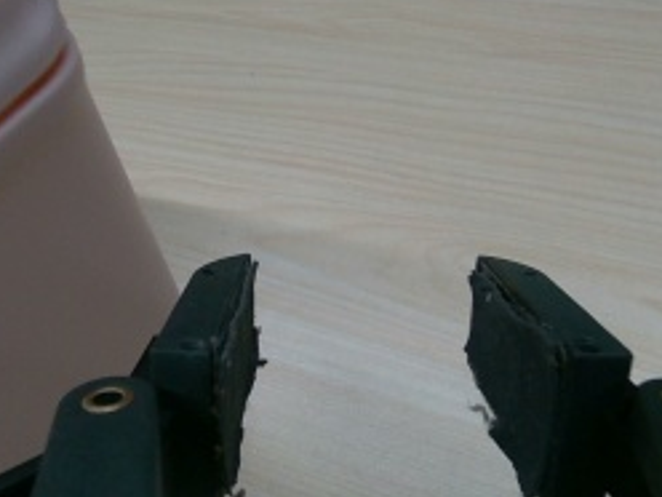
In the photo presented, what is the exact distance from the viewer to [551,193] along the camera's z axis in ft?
0.855

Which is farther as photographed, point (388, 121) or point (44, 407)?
point (388, 121)

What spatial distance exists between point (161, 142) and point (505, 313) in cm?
26.3

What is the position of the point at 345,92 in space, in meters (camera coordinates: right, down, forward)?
(0.008, -0.087, 0.328)

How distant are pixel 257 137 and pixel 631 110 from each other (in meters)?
0.189

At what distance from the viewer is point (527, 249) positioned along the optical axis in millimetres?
240

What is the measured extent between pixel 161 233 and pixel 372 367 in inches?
4.70

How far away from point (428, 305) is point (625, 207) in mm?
100

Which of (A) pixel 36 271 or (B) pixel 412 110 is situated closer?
(A) pixel 36 271

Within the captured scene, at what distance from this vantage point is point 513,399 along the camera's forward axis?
0.278 feet

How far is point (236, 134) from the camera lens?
311 mm

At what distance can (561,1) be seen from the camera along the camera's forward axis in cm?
37.1

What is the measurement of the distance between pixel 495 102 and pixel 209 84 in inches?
6.47

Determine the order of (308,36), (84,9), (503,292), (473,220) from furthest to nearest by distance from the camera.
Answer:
(84,9) > (308,36) > (473,220) > (503,292)

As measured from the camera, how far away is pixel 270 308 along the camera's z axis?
9.13 inches

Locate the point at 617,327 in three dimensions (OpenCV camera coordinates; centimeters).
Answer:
(10.4, 2.9, 21.2)

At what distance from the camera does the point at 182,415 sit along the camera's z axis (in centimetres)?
7.3

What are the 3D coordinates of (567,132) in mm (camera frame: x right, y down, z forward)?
(115, -56, 287)

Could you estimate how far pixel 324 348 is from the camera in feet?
0.714

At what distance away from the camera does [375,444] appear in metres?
0.191

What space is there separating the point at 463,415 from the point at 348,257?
0.082 m

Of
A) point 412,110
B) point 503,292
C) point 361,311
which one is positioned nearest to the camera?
point 503,292
